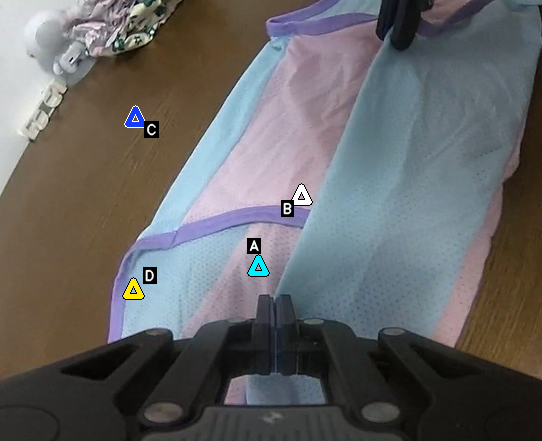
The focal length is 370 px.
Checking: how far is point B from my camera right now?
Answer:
That's 20.9 cm.
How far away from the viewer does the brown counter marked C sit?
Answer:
About 34.3 cm from the camera.
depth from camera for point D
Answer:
It's roughly 24.3 cm from the lens.
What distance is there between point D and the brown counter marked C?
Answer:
Roughly 18.6 cm in a straight line.
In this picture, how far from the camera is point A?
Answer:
Point A sits about 20.4 cm away.
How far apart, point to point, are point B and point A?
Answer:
approx 4.7 cm
